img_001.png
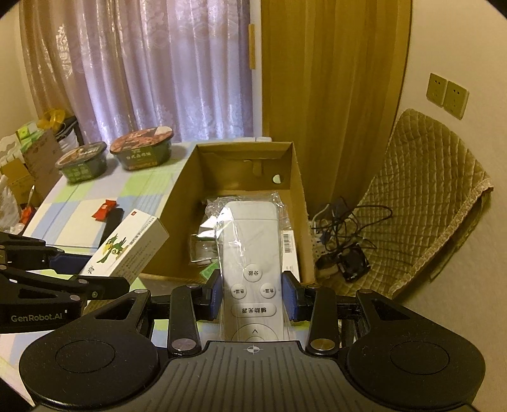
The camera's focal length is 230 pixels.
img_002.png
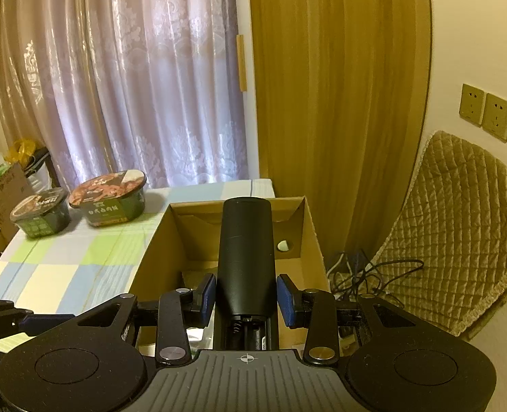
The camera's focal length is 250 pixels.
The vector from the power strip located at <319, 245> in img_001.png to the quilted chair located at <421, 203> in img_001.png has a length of 0.36 m.
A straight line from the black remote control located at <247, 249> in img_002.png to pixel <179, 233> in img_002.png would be 0.30 m long.
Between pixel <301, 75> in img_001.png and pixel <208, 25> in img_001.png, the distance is 0.93 m.
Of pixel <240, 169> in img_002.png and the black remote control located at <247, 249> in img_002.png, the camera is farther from pixel <240, 169> in img_002.png.
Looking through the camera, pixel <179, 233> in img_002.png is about 0.40 m away.
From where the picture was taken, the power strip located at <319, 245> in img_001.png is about 0.76 m away.
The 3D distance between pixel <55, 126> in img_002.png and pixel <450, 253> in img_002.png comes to 1.96 m.
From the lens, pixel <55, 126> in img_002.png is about 1.20 m away.
